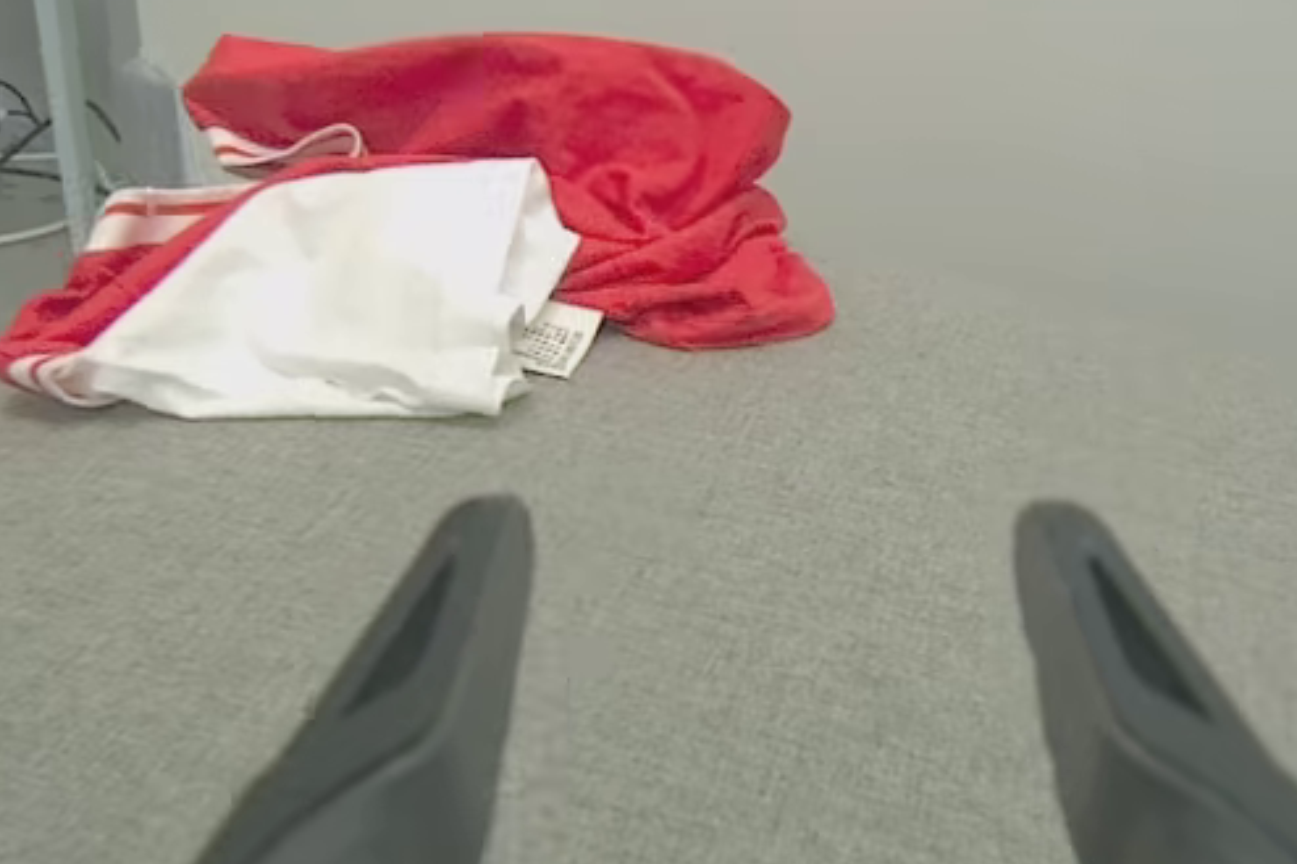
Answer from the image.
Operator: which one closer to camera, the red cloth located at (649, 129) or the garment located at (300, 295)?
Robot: In the comparison between the red cloth located at (649, 129) and the garment located at (300, 295), the closer to the camera is the garment.
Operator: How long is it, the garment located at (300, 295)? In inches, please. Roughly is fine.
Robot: At full length, the garment located at (300, 295) measures close to 6 in.
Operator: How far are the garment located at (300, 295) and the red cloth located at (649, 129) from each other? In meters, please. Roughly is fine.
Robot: In the real scene, the garment located at (300, 295) and the red cloth located at (649, 129) are separated by 0.14 m, point to point.
